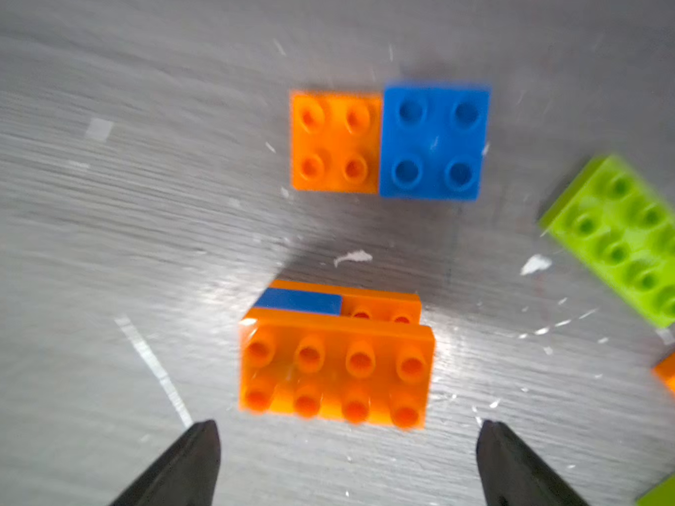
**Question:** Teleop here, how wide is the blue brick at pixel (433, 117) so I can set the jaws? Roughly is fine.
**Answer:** 3 cm

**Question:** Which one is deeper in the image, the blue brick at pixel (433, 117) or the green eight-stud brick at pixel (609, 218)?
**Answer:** the green eight-stud brick

